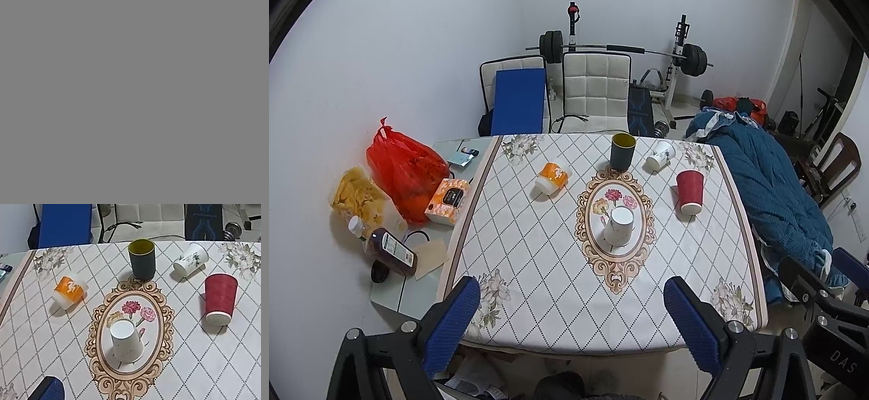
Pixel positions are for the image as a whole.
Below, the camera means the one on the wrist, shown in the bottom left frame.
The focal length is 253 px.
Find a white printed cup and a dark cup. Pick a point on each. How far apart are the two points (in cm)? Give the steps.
White printed cup: pixel (190, 261), depth ≈ 67.6 cm
Dark cup: pixel (141, 259), depth ≈ 63.9 cm
Offset in the image plane ≈ 13.0 cm
Depth offset = 67.6 − 63.9 = 3.7 cm
Straight-line distance = √(offset in the image plane² + depth offset²) = √(13.0² + 3.7²) = 13.5 cm
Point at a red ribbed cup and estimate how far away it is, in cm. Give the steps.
Position in the image: (220, 299)
Edge pixels: (221, 273), (221, 326)
Apparent span = 326 − 273 = 53 px
Real span ≈ 12.7 cm
Depth = focal length × real span / apparent span = 253 × 12.7 / 53 = 60.6 cm
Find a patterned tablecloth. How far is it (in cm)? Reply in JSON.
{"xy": [208, 377], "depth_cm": 52.8}
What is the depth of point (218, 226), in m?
1.798
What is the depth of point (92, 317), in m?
0.639
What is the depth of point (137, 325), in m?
0.620
